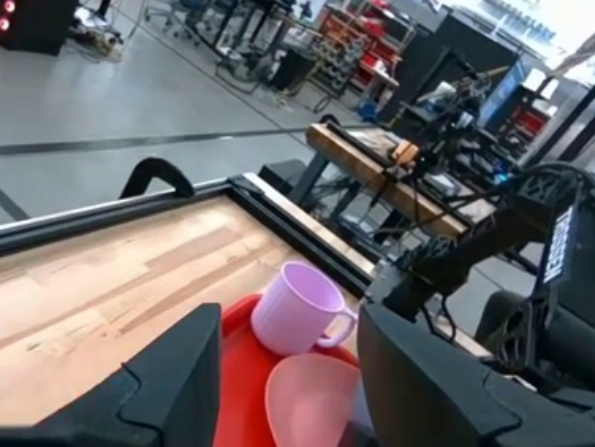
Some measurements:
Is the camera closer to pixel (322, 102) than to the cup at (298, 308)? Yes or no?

No

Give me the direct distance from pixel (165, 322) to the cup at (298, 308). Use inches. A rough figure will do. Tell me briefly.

~6 inches

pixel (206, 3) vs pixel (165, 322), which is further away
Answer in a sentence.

Pixel (206, 3), it's more distant.

